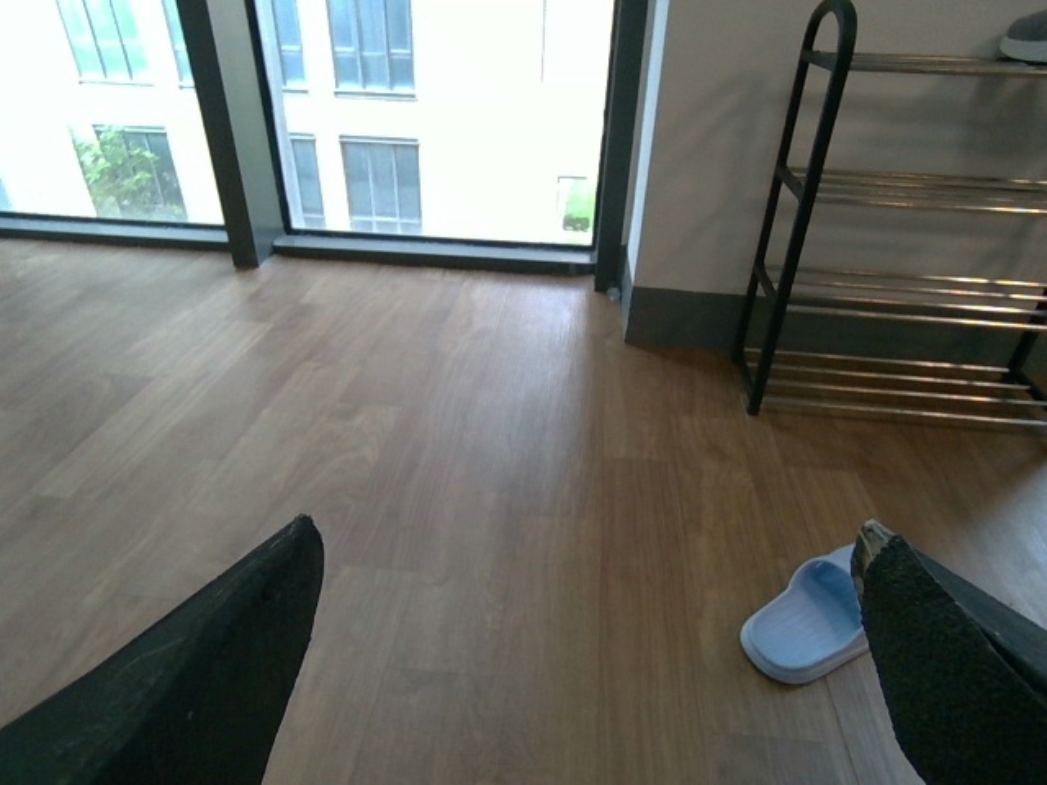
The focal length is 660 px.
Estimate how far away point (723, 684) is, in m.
0.65
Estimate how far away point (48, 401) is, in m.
1.07
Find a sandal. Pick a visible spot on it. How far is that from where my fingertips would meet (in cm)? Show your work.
Where the fingertips would meet: at (579, 540), depth ≈ 10.2 cm
Sandal: at (805, 619), depth ≈ 67.1 cm
Forward = object depth − fingertip depth = 67.1 − 10.2 = 56.9 cm
Right of the fingertips ≈ 28.4 cm
Down from the fingertips ≈ 20.3 cm
Distance = √(forward² + right² + down²) = √(56.9² + 28.4² + 20.3²) = 66.8 cm
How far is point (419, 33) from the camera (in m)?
1.54
